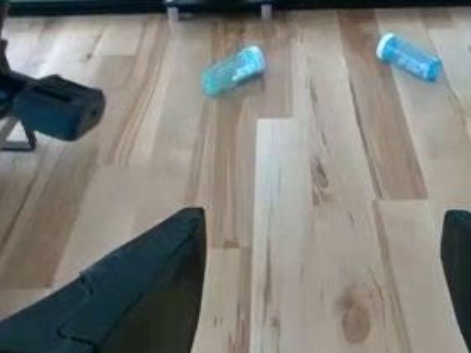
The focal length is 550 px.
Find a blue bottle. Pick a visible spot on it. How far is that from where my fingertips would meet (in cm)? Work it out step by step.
Where the fingertips would meet: pixel (336, 236), depth ≈ 11.0 cm
Blue bottle: pixel (245, 63), depth ≈ 52.1 cm
Ahead = object depth − fingertip depth = 52.1 − 11.0 = 41.1 cm
Right of the fingertips ≈ -4.8 cm
Down from the fingertips ≈ -9.3 cm
Total distance = √(ahead² + right² + down²) = √(41.1² + (-4.8)² + (-9.3)²) = 42.4 cm
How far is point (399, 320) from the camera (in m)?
0.34
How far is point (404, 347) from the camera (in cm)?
32.2
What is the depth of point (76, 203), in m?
0.41
